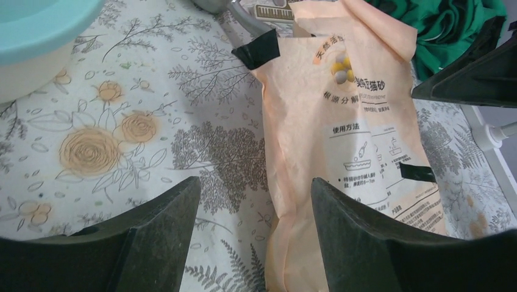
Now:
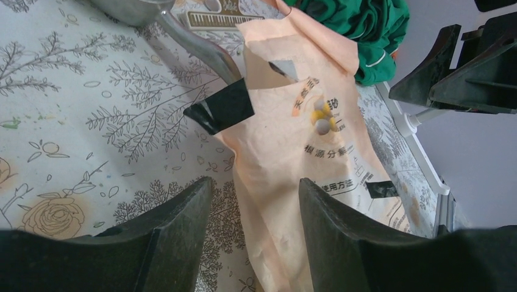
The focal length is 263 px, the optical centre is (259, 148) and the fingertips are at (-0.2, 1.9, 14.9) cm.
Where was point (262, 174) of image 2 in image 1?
[282, 105]
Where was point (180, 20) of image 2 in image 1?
[249, 11]
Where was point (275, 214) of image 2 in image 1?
[290, 143]
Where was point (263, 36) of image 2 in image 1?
[313, 14]
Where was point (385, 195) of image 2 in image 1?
[419, 178]
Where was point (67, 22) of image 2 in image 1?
[168, 8]
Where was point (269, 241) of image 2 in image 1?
[282, 163]
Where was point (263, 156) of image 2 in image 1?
[284, 90]
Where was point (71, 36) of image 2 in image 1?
[169, 17]
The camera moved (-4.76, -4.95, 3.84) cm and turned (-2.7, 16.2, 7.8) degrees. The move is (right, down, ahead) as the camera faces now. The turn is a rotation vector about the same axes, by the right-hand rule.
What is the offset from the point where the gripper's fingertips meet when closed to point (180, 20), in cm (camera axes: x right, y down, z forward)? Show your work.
Same point in image 1: (249, 11)
Lens distortion: small
With the camera's turn undone = (249, 11) rotated by (2.7, -16.2, -7.8) degrees = (149, -7)
Disparity in x = 149 - 180 = -31 px
Pixels from centre = 149 - 259 = -110 px
Depth = (focal length * move right - pixels from centre * move ahead) / disparity = (263 * (-4.76) - (-110) * 3.84) / (-31) = (-1251.88 - (-422.4)) / (-31) = -829.48 / (-31) = 26.8 cm
Right of the camera: about -8.2 cm
Down from the camera: about -13.2 cm
From the fingertips = (right, down, depth) - fingertips = (-8.2, -13.2, 26.8) - (-0.2, 1.9, 14.9) = (-8.0, -15.1, 11.9) cm
Would closing now pinch that exact spot? no
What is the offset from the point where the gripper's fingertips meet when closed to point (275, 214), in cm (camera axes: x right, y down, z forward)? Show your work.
Same point in image 1: (290, 143)
Lens distortion: small
With the camera's turn undone = (290, 143) rotated by (2.7, -16.2, -7.8) degrees = (213, 131)
Disparity in y = 131 - 214 = -83 px
Pixels from centre = 131 - 148 = -17 px
Depth = (focal length * move down - pixels from centre * move ahead) / disparity = (263 * (-4.95) - (-17) * 3.84) / (-83) = (-1301.85 - (-65.28)) / (-83) = -1236.57 / (-83) = 14.9 cm
Right of the camera = (x - centre x) * depth / focal length = (275 - 259) * 14.9 / 263 = 0.9 cm
Down from the camera = (y - centre y) * depth / focal length = (214 - 148) * 14.9 / 263 = 3.7 cm
From the fingertips = (right, down, depth) - fingertips = (0.9, 3.7, 14.9) - (-0.2, 1.9, 14.9) = (1.1, 1.8, 0.0) cm
Would closing now pinch that exact spot? maybe
